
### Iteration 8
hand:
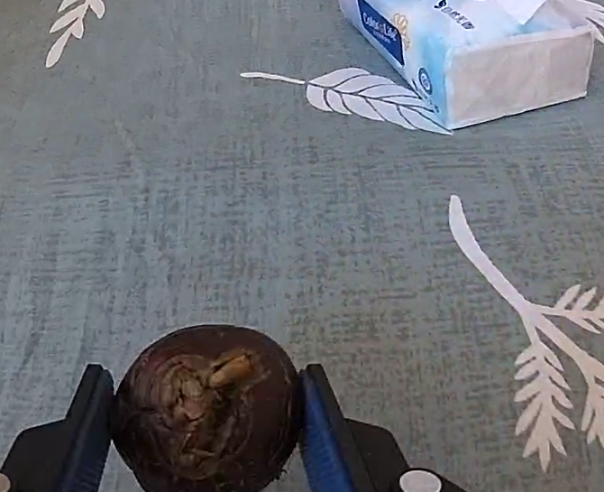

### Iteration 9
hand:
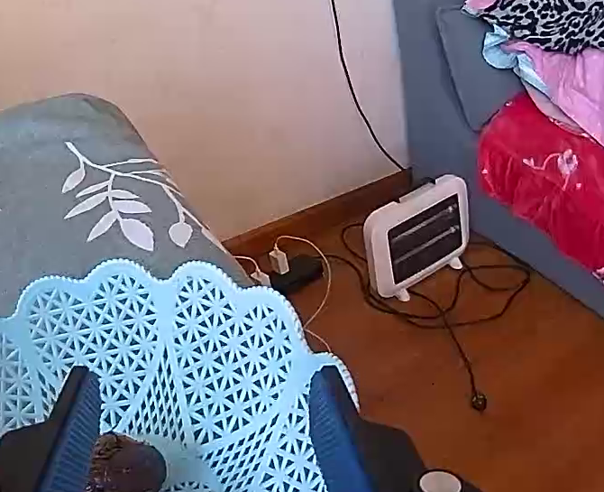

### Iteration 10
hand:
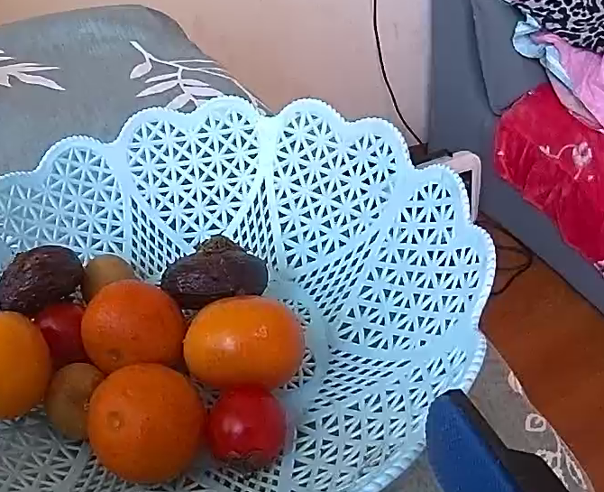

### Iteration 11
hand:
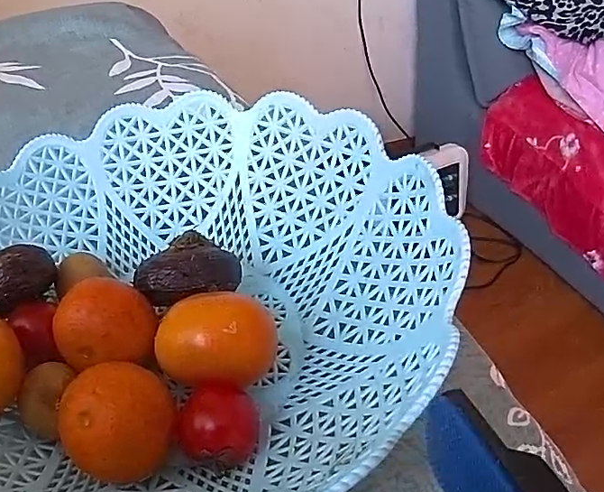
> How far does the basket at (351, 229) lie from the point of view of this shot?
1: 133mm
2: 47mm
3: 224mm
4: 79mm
3
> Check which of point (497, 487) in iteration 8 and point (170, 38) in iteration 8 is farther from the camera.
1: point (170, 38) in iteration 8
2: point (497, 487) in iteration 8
1
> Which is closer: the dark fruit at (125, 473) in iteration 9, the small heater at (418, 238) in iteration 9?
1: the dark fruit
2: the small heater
1
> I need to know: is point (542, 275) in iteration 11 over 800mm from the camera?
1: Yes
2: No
1
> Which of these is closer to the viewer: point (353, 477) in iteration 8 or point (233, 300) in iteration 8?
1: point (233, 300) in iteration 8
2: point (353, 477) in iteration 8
2
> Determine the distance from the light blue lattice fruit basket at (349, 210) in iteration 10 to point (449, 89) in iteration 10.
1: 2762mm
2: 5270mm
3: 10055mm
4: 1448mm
4
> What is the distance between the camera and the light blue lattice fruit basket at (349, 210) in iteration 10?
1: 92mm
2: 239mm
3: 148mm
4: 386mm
2
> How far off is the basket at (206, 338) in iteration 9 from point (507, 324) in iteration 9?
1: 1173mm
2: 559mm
1
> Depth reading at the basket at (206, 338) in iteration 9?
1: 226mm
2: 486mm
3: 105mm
1
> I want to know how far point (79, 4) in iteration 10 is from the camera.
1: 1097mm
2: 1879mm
1
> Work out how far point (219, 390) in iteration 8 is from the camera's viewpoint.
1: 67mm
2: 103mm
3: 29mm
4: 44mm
2
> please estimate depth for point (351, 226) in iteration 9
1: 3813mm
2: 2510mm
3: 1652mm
3
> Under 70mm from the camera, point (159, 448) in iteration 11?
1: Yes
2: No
2
